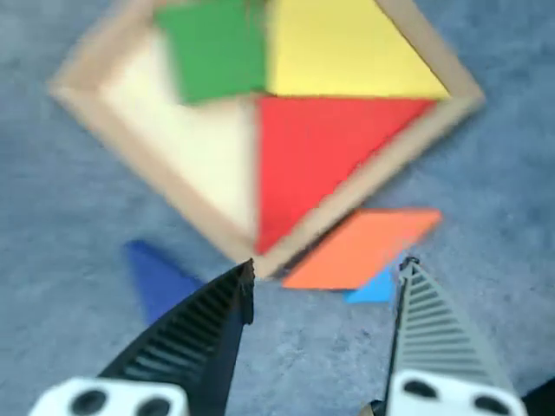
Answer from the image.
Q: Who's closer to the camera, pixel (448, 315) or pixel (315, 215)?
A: pixel (448, 315)
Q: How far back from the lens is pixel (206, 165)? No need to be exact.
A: approx. 17 cm
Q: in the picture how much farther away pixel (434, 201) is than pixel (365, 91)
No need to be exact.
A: approx. 2 cm
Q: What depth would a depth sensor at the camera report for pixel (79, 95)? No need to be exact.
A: approx. 16 cm
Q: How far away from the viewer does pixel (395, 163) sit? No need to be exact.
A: approx. 15 cm
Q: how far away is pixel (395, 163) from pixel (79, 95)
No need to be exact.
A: approx. 13 cm
